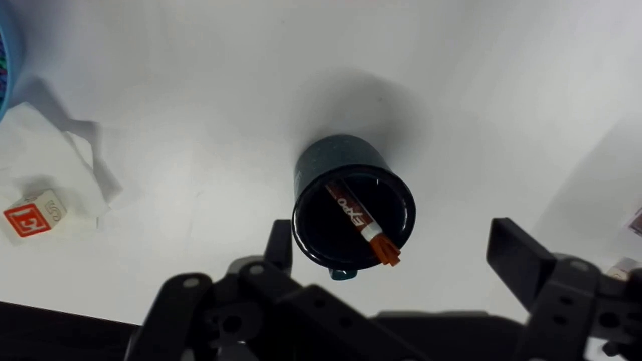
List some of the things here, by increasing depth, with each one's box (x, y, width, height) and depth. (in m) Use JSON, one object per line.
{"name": "blue bowl", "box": [0, 0, 24, 120], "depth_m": 0.263}
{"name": "orange expo marker", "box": [325, 181, 75, 85], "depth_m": 0.307}
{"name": "wooden letter block", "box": [4, 190, 63, 47], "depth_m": 0.332}
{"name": "white paper napkin", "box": [0, 103, 109, 137], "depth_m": 0.333}

